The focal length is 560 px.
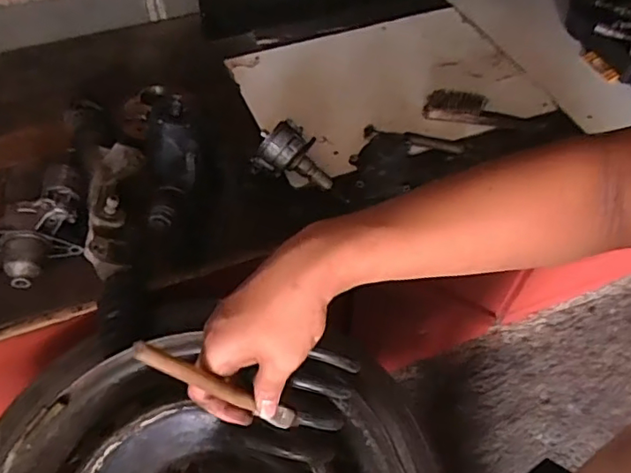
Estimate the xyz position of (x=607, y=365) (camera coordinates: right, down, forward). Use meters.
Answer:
(0.751, 0.332, 1.436)

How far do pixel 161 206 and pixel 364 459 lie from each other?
40.7cm

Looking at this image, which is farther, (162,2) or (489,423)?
(489,423)

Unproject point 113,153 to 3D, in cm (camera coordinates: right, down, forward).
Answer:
(-31.0, -12.7, 86.0)

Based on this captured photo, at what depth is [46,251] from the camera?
780mm

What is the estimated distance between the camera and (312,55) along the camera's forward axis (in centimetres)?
107.3

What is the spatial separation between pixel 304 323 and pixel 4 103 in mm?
875

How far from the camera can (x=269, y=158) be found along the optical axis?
2.792 ft

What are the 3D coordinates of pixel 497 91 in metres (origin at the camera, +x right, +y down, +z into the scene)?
(0.337, -0.269, 1.036)

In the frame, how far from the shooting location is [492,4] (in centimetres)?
119.9

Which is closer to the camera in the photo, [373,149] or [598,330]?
[373,149]

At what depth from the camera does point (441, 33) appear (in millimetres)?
1148

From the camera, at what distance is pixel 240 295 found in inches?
14.91

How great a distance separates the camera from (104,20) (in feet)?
3.921

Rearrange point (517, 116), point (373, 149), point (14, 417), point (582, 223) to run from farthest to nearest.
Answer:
point (517, 116)
point (373, 149)
point (14, 417)
point (582, 223)

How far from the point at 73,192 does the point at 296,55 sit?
50.4 cm

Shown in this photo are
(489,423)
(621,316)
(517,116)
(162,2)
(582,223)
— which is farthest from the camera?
(621,316)

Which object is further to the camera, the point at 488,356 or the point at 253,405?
the point at 488,356

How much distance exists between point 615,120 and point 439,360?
0.714 meters

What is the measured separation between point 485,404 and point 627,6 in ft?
3.094

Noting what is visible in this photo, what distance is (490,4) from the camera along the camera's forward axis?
47.21 inches

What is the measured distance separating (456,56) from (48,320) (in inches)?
34.29

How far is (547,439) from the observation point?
1.344 m
